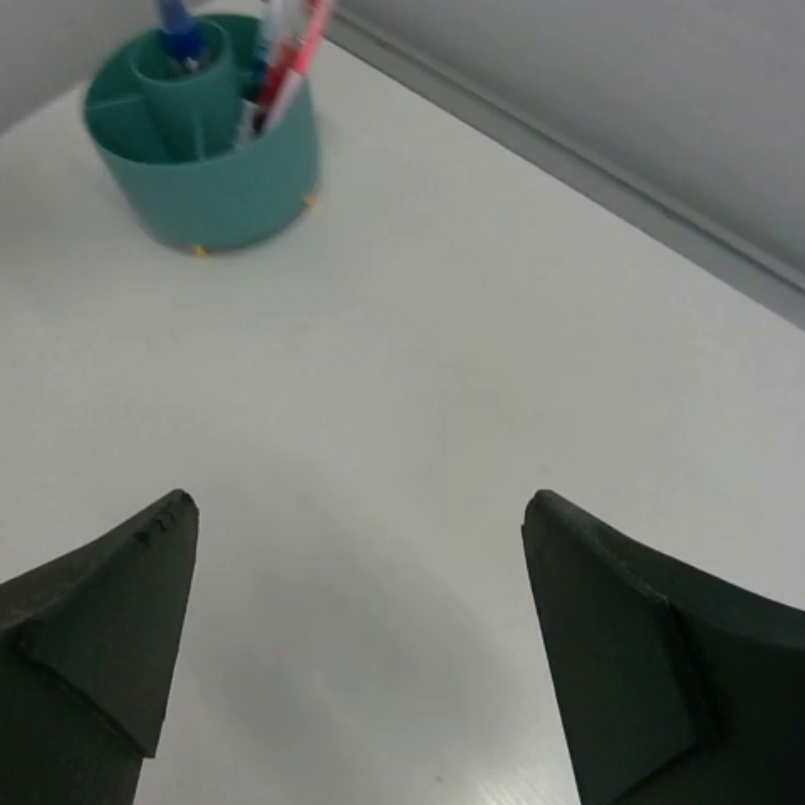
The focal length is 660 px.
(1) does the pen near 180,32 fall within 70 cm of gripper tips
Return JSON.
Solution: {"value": true}
